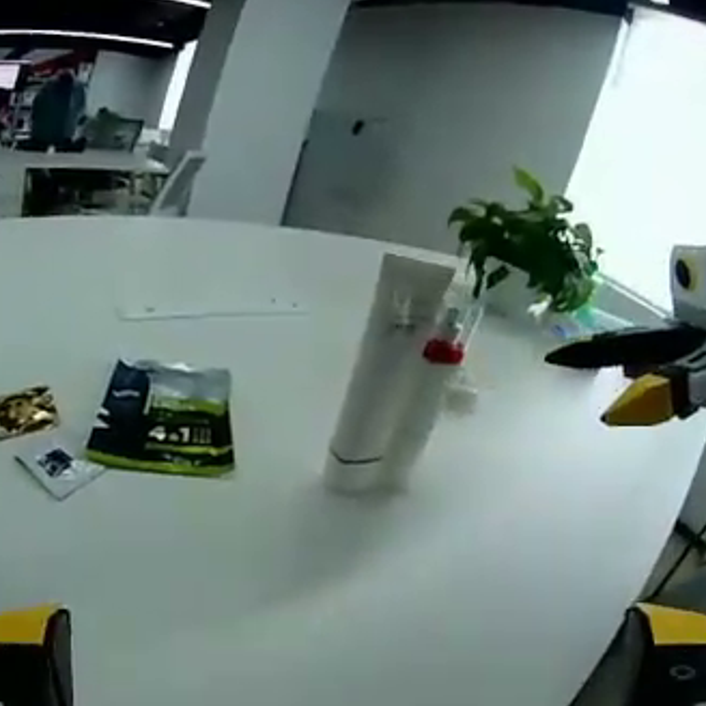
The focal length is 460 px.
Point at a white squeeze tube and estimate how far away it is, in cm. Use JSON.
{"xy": [412, 285], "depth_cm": 27.8}
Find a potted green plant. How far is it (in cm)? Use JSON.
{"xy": [530, 252], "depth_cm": 95.3}
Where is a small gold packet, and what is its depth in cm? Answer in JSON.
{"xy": [24, 410], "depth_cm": 31.0}
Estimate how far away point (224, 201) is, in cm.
275.0
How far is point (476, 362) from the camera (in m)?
0.703
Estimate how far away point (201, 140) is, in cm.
239.2
